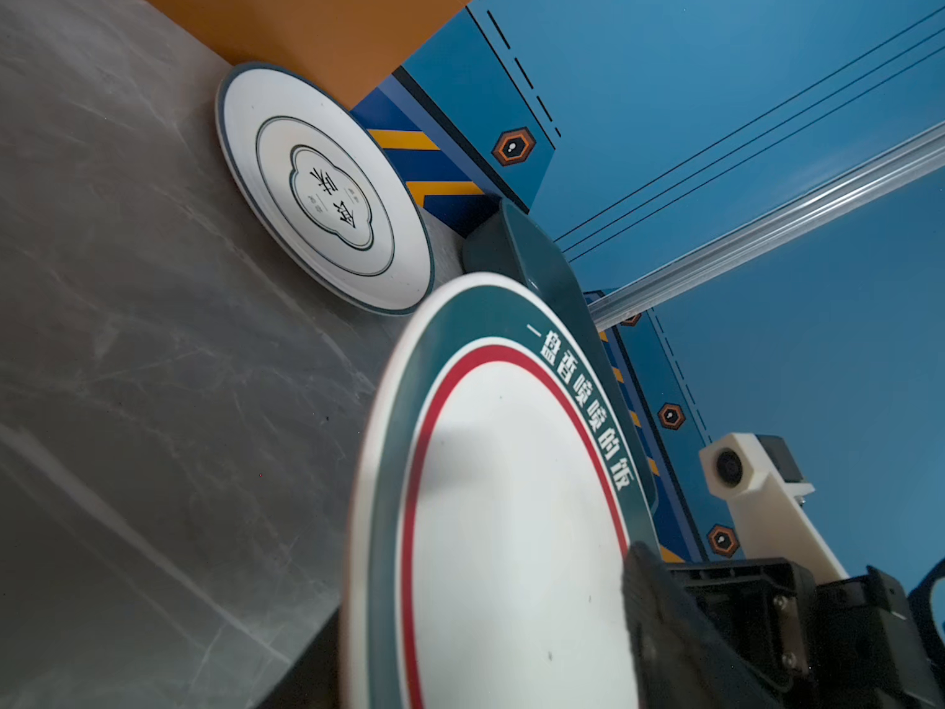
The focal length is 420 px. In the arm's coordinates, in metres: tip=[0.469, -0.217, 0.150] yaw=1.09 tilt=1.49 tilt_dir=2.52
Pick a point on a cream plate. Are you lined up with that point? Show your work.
Cream plate: at (327, 193)
Where the gripper would land, going straight down: (452, 588)
Error right in the picture ≈ -0.068 m
Error up in the picture ≈ 0.248 m
Picture right, in the arm's axes = (cos(yaw), sin(yaw)) = (cos(1.09), sin(1.09)) = (0.462, 0.887)
Picture up, in the arm's axes = (-sin(yaw), cos(yaw)) = (-0.887, 0.462)
Move = error right · picture right + error up · picture up = -0.068 · (0.462, 0.887) + 0.248 · (-0.887, 0.462) = (-0.251, 0.054) m
New position = tip + move = (0.469, -0.217) + (-0.251, 0.054) = (0.218, -0.163) m
Distance to move = √((-0.251)² + 0.054²) = 0.257 m
Lined up (within 0.02 m)? 0.257 ≥ 0.02, so no
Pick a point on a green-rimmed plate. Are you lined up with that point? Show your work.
Green-rimmed plate: at (500, 513)
Where the gripper would land, going straight down: (452, 588)
Error right in the picture ≈ 0.017 m
Error up in the picture ≈ 0.027 m
Picture right, in the arm's axes = (cos(yaw), sin(yaw)) = (cos(1.09), sin(1.09)) = (0.462, 0.887)
Picture up, in the arm's axes = (-sin(yaw), cos(yaw)) = (-0.887, 0.462)
Move = error right · picture right + error up · picture up = 0.017 · (0.462, 0.887) + 0.027 · (-0.887, 0.462) = (-0.016, 0.028) m
New position = tip + move = (0.469, -0.217) + (-0.016, 0.028) = (0.453, -0.189) m
Distance to move = √((-0.016)² + 0.028²) = 0.032 m
Lined up (within 0.02 m)? 0.032 ≥ 0.02, so no
